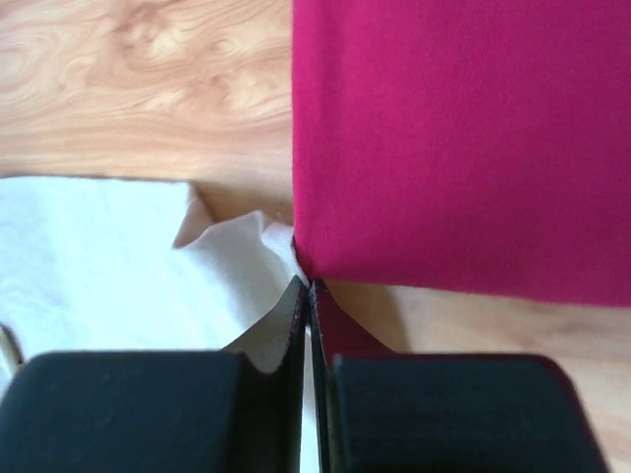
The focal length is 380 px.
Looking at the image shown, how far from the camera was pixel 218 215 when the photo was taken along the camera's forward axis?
0.652 ft

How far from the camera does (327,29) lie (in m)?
0.133

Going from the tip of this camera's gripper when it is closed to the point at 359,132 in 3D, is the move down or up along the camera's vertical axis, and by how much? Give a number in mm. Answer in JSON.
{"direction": "up", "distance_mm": 57}

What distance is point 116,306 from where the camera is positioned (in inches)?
10.83

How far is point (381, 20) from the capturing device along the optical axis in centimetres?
12.3

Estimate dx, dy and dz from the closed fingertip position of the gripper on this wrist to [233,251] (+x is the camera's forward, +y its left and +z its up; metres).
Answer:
(0.036, 0.037, 0.012)

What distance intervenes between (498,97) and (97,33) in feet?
0.683

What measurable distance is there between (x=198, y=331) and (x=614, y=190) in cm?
21.3

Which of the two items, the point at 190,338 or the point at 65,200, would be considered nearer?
the point at 190,338

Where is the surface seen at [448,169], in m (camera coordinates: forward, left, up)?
(0.126, -0.045, 0.022)

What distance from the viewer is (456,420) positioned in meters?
0.031

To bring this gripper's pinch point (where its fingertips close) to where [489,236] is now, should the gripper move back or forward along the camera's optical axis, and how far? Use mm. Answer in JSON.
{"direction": "back", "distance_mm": 22}

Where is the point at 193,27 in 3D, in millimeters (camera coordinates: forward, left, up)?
(172, 54, 95)

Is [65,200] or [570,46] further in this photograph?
[65,200]

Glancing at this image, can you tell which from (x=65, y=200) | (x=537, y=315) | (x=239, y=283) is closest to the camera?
(x=537, y=315)

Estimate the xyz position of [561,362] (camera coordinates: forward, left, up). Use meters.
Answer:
(0.133, -0.088, -0.045)

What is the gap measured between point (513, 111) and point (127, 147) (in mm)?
199

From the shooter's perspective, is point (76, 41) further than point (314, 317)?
Yes

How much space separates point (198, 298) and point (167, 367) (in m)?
0.200

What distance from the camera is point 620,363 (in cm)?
12.4

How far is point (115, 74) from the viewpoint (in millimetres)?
208

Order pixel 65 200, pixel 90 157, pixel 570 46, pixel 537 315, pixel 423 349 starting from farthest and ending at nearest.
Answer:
pixel 65 200 > pixel 90 157 > pixel 423 349 > pixel 537 315 > pixel 570 46

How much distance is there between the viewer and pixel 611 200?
0.354 feet

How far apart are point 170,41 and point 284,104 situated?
2.83 inches

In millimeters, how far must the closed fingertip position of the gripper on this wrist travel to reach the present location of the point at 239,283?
53

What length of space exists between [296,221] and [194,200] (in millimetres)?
67

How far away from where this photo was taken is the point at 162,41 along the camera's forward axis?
0.605 feet
